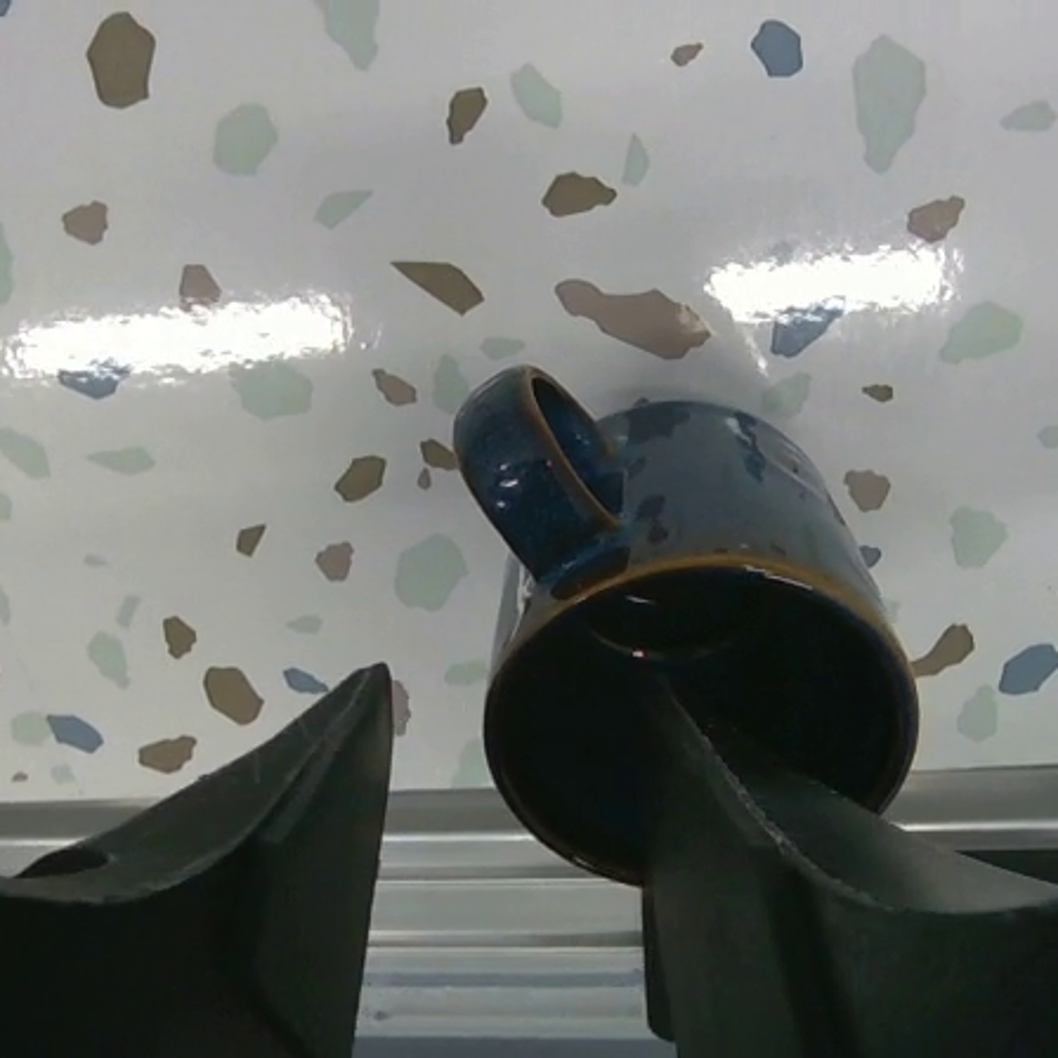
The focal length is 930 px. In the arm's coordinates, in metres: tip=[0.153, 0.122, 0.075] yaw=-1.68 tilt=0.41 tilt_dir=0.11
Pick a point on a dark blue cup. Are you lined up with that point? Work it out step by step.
Dark blue cup: pixel (702, 638)
Where the gripper would land: (510, 692)
Error right in the image ≈ 0.034 m
Error up in the image ≈ -0.004 m
Image right, in the arm's axes = (cos(yaw), sin(yaw)) = (cos(-1.68), sin(-1.68)) = (-0.109, -0.994)
Image up, in the arm's axes = (-sin(yaw), cos(yaw)) = (0.994, -0.109)
Move = error right × image right + error up × image up = 0.034 × (-0.109, -0.994) + (-0.004) × (0.994, -0.109) = (-0.008, -0.033) m
Goal = tip + move = (0.153, 0.122) + (-0.008, -0.033) = (0.145, 0.089) m
Length of the move = √((-0.008)² + (-0.033)²) = 0.034 m
Lined up (within 0.02 m)? 0.034 ≥ 0.02, so no
